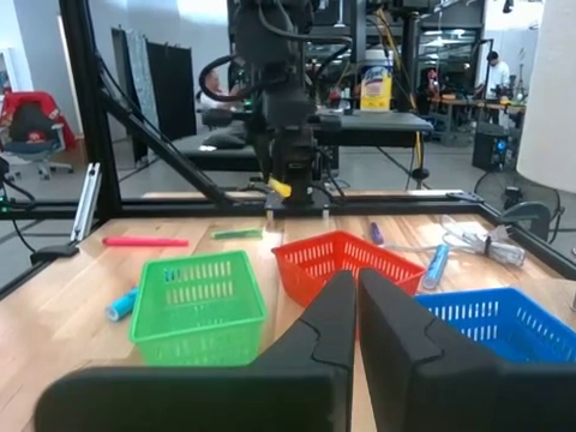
Question: distance camera pixel (508, 37)
(A) 9694 millimeters
(B) 4582 millimeters
(C) 43395 millimeters
(D) 20511 millimeters
Answer: B

Question: Say the depth of pixel (165, 397).
(A) 35 millimeters
(B) 21 millimeters
Answer: A

Question: Compute the depth of pixel (546, 45) in camera coordinates.
(A) 296 millimeters
(B) 68 millimeters
(C) 142 millimeters
Answer: A

Question: Where along the depth axis is pixel (114, 249), counting from the camera?
(A) 299 millimeters
(B) 637 millimeters
(C) 140 millimeters
Answer: B

Question: Please determine how far apart pixel (546, 45) and pixel (66, 280) are.
(A) 602 millimeters
(B) 379 millimeters
(C) 956 millimeters
(D) 1517 millimeters
Answer: A

